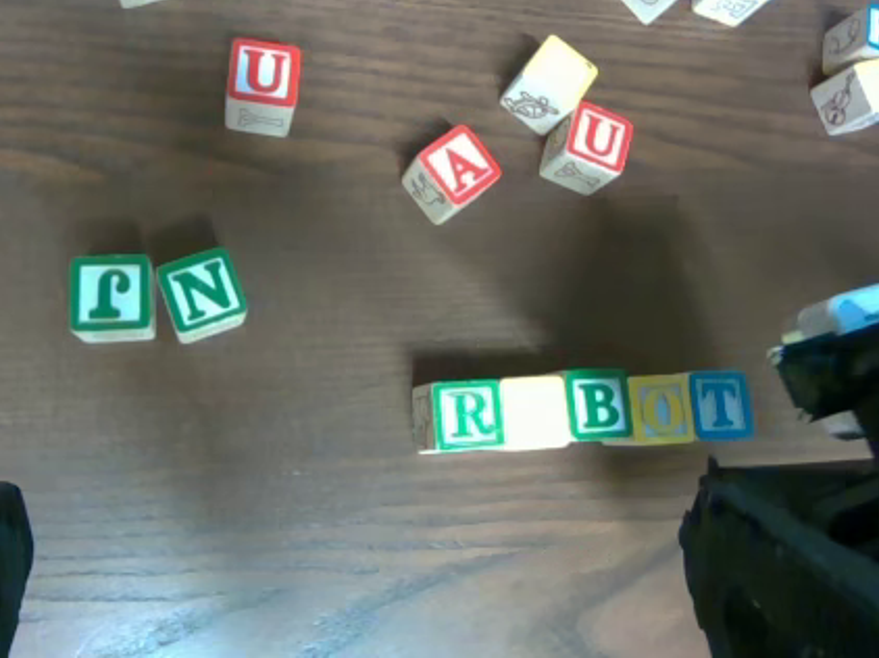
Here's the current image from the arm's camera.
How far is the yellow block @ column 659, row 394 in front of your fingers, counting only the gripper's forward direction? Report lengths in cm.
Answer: ~17.4 cm
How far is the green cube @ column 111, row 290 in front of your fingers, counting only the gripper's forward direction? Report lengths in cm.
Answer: ~16.3 cm
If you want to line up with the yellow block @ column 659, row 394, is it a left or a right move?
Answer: Right
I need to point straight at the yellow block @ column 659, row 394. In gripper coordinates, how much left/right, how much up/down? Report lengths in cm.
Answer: 13.5 cm right, 10.1 cm down
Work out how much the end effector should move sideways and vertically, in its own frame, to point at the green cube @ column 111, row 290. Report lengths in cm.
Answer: 9.2 cm left, 4.5 cm down
